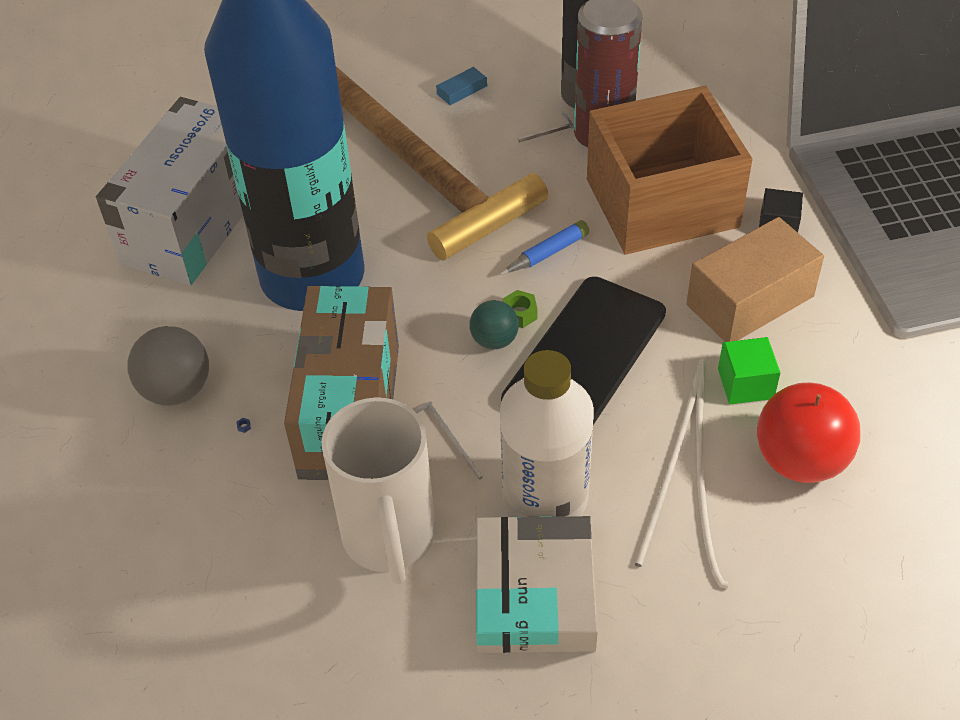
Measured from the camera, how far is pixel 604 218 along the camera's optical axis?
3.641 ft

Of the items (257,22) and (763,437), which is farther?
(763,437)

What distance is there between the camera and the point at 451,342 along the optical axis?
1028 millimetres

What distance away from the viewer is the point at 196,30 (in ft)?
4.238

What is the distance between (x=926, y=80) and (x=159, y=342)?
2.262 feet

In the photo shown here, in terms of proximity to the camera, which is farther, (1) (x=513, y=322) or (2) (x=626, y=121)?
(2) (x=626, y=121)

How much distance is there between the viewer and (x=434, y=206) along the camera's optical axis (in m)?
1.125

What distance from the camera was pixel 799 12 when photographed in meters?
1.071

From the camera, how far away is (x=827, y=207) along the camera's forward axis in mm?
1094

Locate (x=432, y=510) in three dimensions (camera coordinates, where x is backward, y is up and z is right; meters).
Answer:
(-0.892, -0.103, -0.033)

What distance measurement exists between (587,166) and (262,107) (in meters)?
0.340

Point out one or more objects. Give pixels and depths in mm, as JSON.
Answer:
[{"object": "box", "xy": [535, 585], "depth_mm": 857}, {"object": "hex key", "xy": [451, 436], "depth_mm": 966}]

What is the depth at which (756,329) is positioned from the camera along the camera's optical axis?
3.364ft

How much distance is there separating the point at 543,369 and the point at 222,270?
375mm

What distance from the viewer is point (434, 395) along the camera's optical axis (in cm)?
99.5

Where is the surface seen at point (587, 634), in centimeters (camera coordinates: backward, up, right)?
(-83.8, -17.7, 6.9)

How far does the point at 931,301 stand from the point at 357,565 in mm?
494

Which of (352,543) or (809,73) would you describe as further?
(809,73)
